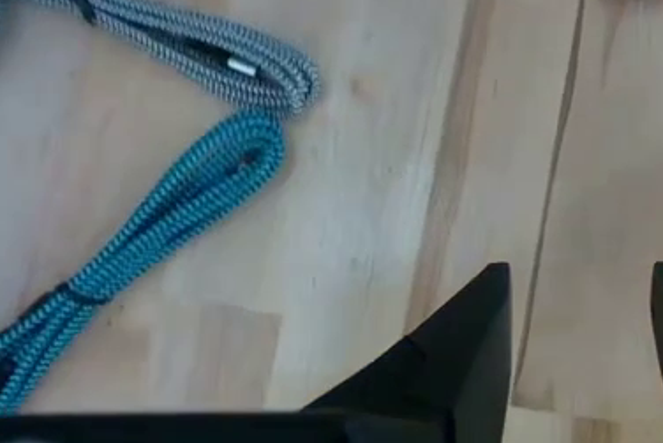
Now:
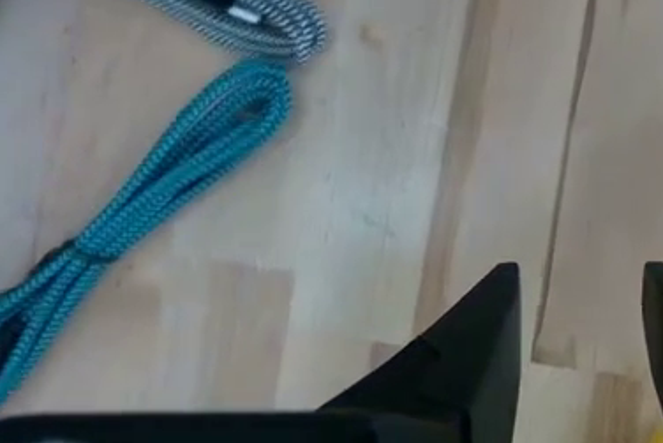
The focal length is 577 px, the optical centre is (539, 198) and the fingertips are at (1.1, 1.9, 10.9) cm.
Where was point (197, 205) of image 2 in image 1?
[190, 249]
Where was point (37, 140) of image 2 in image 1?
[37, 186]
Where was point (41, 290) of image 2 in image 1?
[34, 331]
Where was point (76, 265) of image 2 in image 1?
[70, 306]
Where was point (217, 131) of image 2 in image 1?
[214, 178]
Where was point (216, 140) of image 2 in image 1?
[212, 186]
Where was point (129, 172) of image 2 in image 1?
[126, 216]
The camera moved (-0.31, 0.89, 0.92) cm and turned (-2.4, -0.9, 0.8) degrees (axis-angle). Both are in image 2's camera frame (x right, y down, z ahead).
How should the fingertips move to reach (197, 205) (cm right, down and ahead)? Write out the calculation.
Same point in image 1: (190, 249)
Lens distortion: small
With the camera's turn undone = (190, 249) rotated by (2.4, 0.9, -0.8) degrees = (204, 229)
Disparity in y = 229 - 205 = 24 px
Pixels from centre = 229 - 198 = 31 px
Depth = (focal length * move down - pixels from centre * move ahead) / disparity = (577 * 0.89 - 31 * 0.92) / 24 = (513.53 - 28.52) / 24 = 485.01 / 24 = 20.2 cm
Right of the camera = (x - centre x) * depth / focal length = (197 - 539) * 20.2 / 577 = -12.0 cm
Down from the camera = (y - centre y) * depth / focal length = (205 - 198) * 20.2 / 577 = 0.2 cm
From the fingertips = (right, down, depth) - fingertips = (-12.0, 0.2, 20.2) - (1.1, 1.9, 10.9) = (-13.1, -1.7, 9.3) cm
Would the fingertips close on that exact spot? no
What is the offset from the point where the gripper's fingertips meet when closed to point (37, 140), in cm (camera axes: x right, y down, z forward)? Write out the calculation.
Same point in image 1: (37, 186)
Lens distortion: small
With the camera's turn undone = (37, 186) rotated by (2.4, 0.9, -0.8) degrees = (52, 169)
Disparity in y = 169 - 140 = 29 px
Pixels from centre = 169 - 198 = -29 px
Depth = (focal length * move down - pixels from centre * move ahead) / disparity = (577 * 0.89 - (-29) * 0.92) / 29 = (513.53 - (-26.68)) / 29 = 540.21 / 29 = 18.6 cm
Right of the camera ≈ -16.4 cm
Down from the camera ≈ -1.9 cm
From the fingertips = (right, down, depth) - fingertips = (-16.4, -1.9, 18.6) - (1.1, 1.9, 10.9) = (-17.5, -3.8, 7.7) cm
Would the fingertips close on that exact spot? no
